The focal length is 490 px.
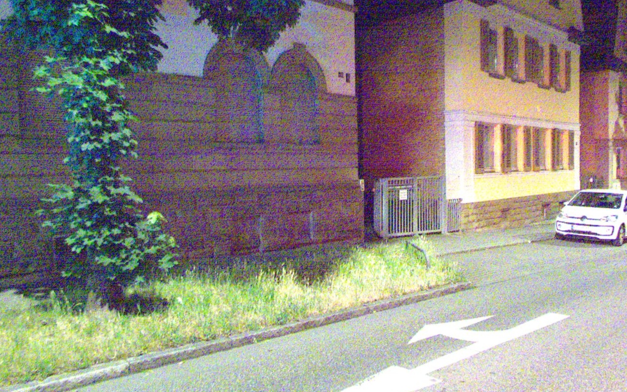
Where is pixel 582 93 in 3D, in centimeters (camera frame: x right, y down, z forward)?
(1112, -411, 2119)

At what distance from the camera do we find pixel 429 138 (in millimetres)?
15818

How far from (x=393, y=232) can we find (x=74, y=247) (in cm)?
918

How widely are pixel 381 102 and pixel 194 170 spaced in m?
9.89

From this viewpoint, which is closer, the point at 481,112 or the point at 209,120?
the point at 209,120

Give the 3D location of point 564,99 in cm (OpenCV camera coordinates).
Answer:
(977, -364, 1995)

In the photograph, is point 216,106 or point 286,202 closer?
point 216,106

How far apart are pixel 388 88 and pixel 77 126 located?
44.2 feet

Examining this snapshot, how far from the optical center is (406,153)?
16.5m

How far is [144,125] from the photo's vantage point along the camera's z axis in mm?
7868

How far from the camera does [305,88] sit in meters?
10.6

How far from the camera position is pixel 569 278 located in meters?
8.53

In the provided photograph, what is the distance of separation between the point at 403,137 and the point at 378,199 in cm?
432

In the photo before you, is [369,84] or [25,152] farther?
[369,84]

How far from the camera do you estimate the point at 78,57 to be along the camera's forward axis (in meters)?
4.46

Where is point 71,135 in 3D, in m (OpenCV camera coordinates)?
(-2.23, -0.53, 4.40)

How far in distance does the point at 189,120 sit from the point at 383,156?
32.1 feet

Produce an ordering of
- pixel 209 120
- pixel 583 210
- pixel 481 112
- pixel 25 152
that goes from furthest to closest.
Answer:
pixel 481 112, pixel 583 210, pixel 209 120, pixel 25 152

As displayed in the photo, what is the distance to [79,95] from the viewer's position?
15.0 feet

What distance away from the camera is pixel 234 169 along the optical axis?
9155 millimetres

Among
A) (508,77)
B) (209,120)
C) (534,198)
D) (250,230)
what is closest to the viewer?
(209,120)

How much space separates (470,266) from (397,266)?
2166mm

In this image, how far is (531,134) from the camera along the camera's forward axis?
17.9 meters
